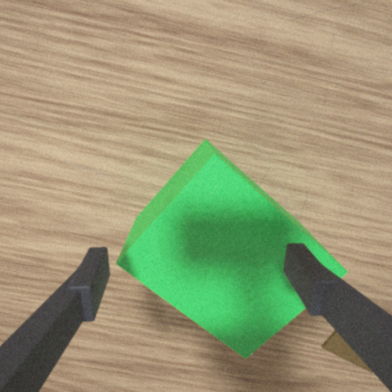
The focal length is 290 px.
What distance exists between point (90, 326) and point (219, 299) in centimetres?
14.7

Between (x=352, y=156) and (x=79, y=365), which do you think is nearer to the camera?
(x=352, y=156)

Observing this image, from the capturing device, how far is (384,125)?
0.690 ft

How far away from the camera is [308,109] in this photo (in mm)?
205

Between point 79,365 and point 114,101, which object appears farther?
point 79,365

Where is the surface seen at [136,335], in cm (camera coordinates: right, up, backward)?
(-5.3, -12.3, -25.6)

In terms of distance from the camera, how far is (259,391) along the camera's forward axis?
0.916ft

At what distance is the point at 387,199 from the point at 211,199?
0.156 metres

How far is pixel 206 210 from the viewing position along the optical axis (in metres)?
0.150

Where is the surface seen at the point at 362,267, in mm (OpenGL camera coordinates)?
(133, -58, -243)

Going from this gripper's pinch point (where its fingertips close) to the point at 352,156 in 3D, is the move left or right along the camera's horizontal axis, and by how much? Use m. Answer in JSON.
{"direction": "right", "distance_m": 0.112}

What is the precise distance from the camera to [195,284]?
0.532ft

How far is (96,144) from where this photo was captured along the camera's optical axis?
20.7cm

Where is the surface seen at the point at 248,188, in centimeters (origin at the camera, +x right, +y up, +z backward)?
(2.6, 0.3, -14.7)

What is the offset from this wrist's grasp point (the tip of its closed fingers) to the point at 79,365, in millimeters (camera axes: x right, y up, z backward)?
(-107, -126, -129)

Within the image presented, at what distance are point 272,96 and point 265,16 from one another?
0.048 metres

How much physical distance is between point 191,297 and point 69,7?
19.2 centimetres

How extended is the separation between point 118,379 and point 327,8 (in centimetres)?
33.7

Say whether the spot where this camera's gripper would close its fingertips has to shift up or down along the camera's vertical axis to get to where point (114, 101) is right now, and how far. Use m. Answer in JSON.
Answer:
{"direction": "up", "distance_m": 0.094}

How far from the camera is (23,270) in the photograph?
0.768ft

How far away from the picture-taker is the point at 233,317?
0.556ft

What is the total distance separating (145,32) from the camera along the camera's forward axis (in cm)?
18.7

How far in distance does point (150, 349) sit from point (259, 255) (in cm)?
16.5
